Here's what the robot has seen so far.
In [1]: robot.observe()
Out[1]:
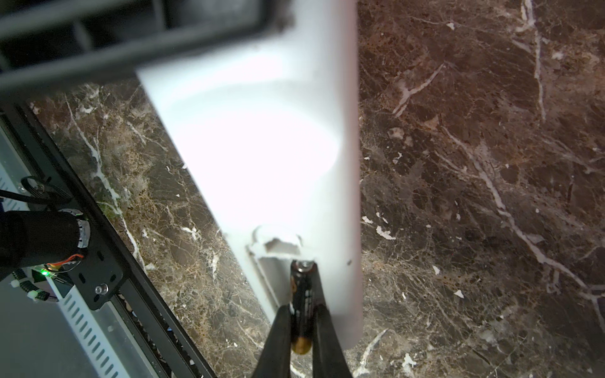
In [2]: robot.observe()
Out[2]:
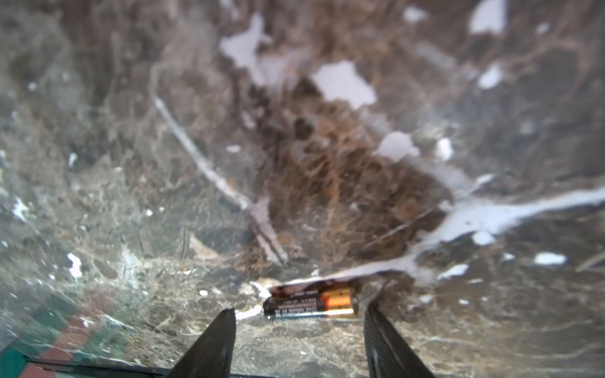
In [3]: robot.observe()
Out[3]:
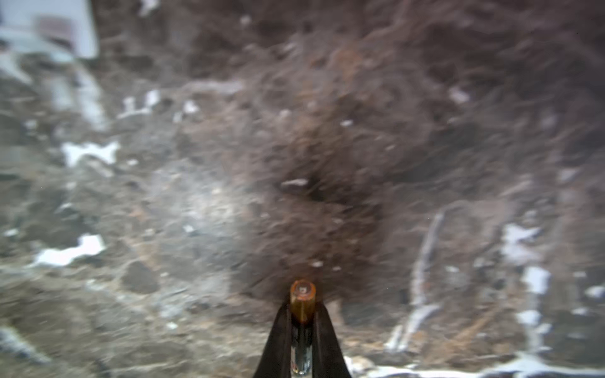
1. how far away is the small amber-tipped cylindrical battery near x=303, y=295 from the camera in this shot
~8.6 cm
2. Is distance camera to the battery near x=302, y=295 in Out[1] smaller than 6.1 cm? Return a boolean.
false
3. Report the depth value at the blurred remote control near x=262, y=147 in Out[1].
~4.9 cm
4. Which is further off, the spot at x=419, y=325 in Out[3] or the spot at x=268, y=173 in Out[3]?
the spot at x=419, y=325 in Out[3]
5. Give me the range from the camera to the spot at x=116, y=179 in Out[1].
~30.1 cm
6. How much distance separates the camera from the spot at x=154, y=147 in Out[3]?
~7.2 cm
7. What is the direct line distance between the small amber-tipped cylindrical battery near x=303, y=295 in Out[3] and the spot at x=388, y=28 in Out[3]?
~8.9 cm
